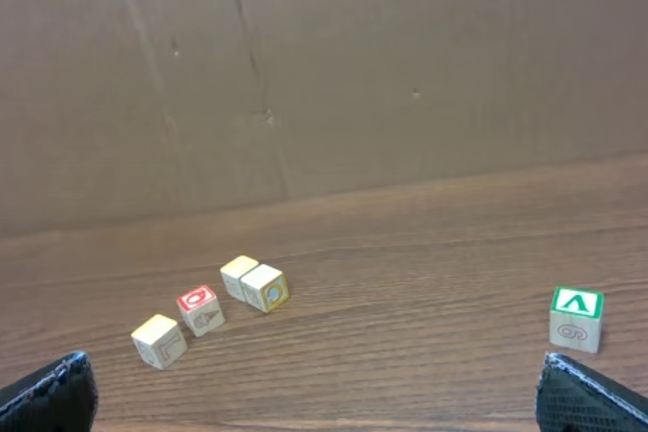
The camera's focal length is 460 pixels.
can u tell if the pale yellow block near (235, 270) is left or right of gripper Left
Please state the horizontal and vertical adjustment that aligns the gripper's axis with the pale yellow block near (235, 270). Left: 0.080 m, down: 0.172 m
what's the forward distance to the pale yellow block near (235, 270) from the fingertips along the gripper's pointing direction Approximately 0.316 m
